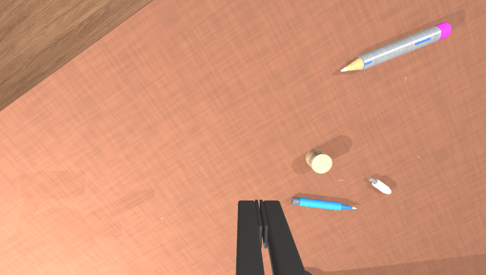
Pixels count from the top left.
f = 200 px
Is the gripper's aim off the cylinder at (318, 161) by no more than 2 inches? no
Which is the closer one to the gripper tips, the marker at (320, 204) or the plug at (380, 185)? marker
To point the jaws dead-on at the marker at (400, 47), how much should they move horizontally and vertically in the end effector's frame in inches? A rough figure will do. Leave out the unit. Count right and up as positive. 7, 5
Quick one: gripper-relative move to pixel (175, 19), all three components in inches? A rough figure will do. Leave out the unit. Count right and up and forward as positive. -3, 6, 6
